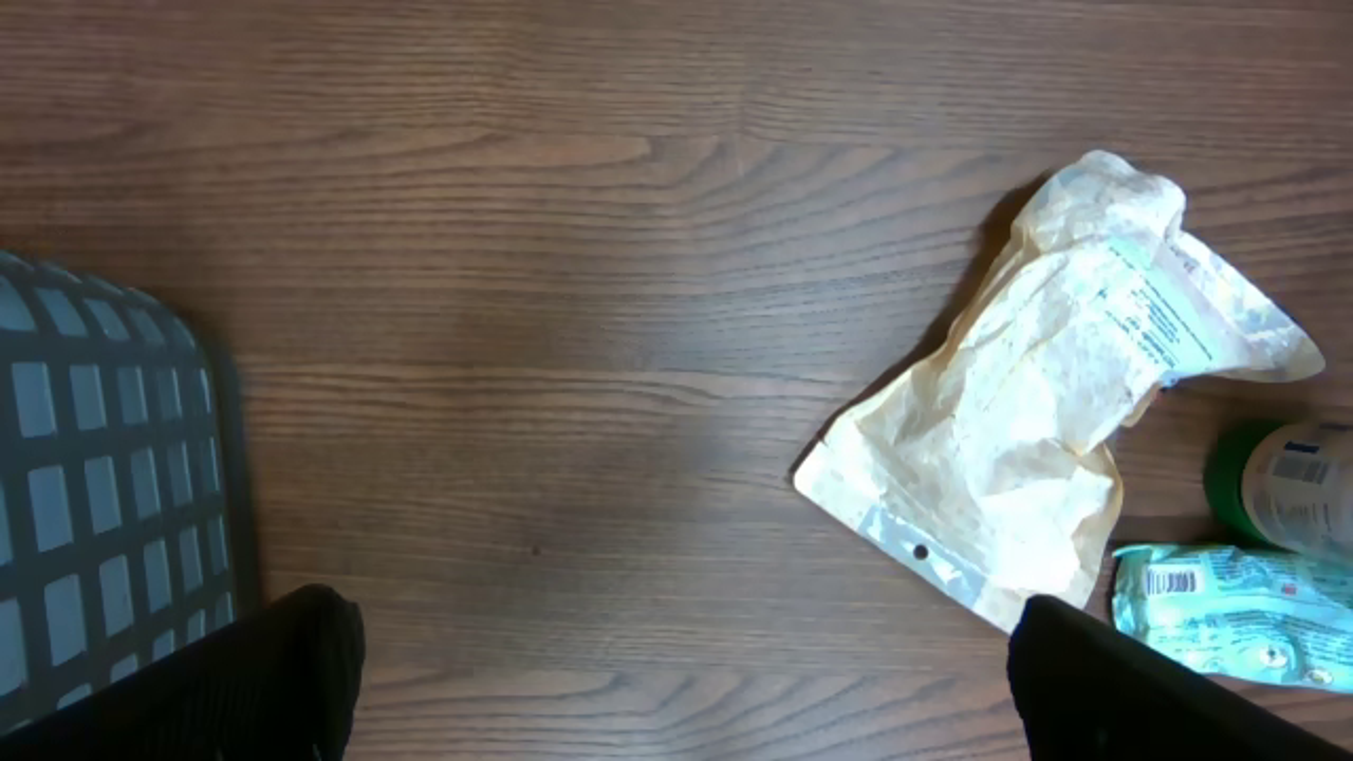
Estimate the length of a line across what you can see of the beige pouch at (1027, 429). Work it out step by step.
Actual size ≈ 21.0 cm
Edges: (897, 559), (1209, 250)
Size in pixels = √((1209 - 897)² + (559 - 250)²) = 439 px
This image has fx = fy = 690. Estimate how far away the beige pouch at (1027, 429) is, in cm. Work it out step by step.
Depth = focal length · actual size / size in pixels = 690 · 21.0 / 439 = 33.0 cm
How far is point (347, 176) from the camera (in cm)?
35.7
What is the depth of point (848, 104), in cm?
36.1
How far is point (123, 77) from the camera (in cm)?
35.4
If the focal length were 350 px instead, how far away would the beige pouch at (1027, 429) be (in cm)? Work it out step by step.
Depth = focal length · actual size / size in pixels = 350 · 21.0 / 439 = 16.7 cm
